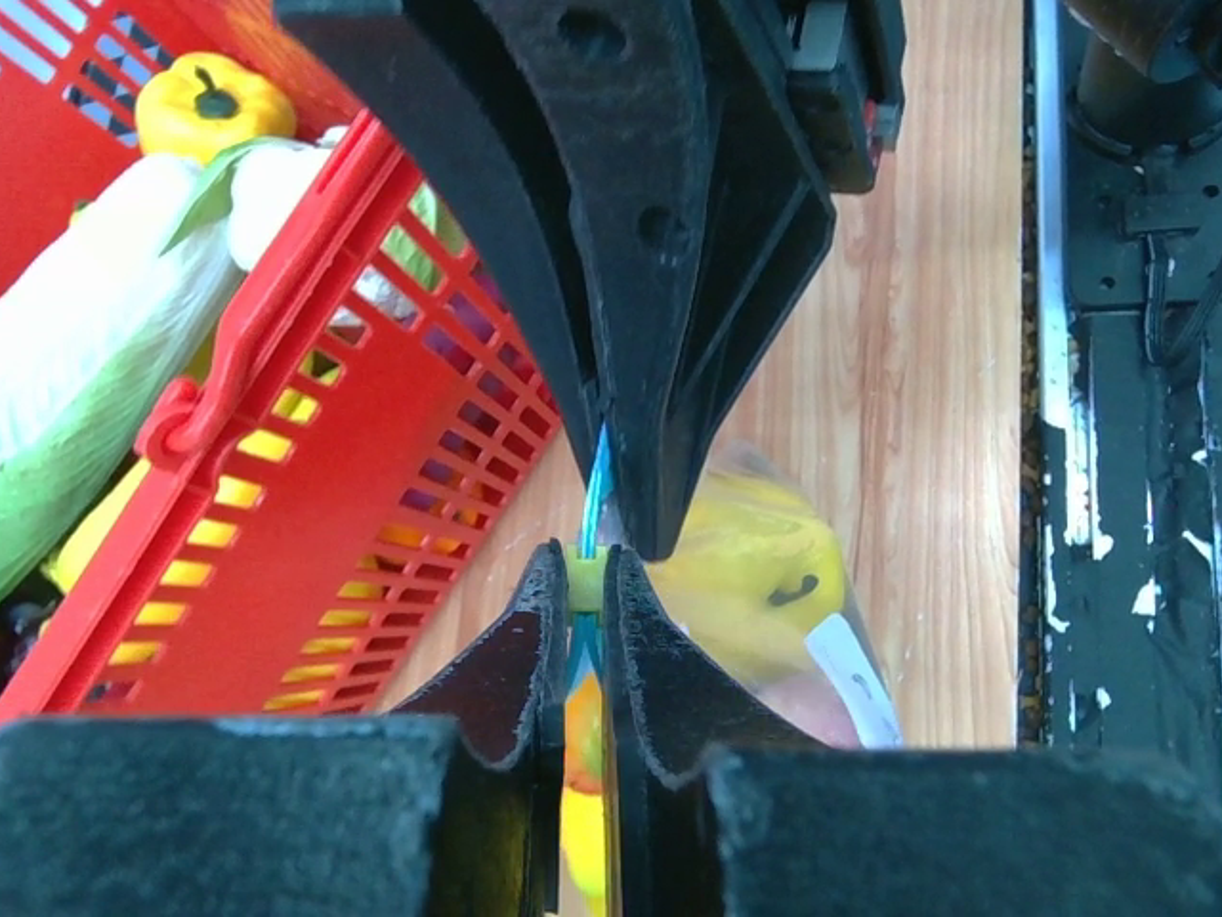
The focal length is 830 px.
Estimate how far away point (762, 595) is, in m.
0.199
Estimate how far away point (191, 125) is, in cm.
40.5
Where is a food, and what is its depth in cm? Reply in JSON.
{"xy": [209, 106], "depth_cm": 41.1}
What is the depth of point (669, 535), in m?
0.168
